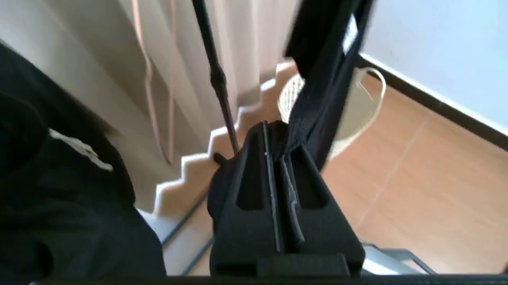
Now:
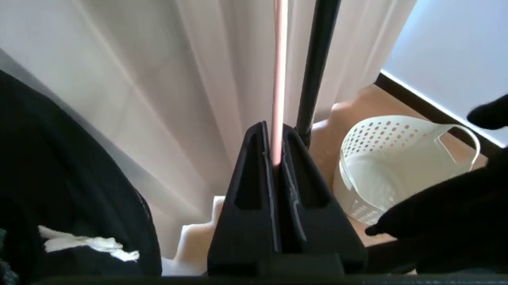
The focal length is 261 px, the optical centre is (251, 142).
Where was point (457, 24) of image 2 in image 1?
out of view
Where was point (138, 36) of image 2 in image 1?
[85, 14]
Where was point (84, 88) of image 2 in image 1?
[49, 59]
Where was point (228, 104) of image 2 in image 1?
[176, 68]
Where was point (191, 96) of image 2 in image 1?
[140, 63]
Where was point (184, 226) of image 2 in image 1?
[158, 185]
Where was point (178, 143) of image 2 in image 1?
[138, 107]
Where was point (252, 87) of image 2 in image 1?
[194, 52]
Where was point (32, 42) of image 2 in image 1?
[2, 23]
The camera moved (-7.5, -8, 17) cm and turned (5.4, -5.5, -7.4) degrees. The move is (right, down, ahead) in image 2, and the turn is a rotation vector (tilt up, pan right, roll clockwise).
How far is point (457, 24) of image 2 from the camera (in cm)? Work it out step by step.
Match in image 1: out of view, so can't triangulate
Estimated depth: about 101.2 cm
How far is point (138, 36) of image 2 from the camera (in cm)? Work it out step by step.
Match in image 1: (85, 14)
Lens distortion: small
With the camera's turn undone = (85, 14) rotated by (-5.4, 5.5, 7.4) degrees = (139, 32)
Disparity in y = 32 - 36 = -4 px, too small to triangulate
Estimated depth: about 43.5 cm
